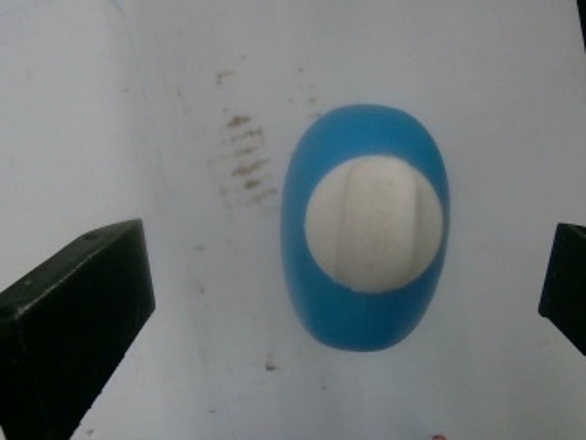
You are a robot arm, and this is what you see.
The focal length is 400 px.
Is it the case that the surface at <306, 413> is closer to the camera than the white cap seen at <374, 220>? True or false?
false

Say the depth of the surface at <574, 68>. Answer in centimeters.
25.7 centimeters

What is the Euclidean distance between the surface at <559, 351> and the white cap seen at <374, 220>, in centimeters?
26.8 centimeters

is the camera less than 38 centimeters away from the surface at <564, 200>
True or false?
true

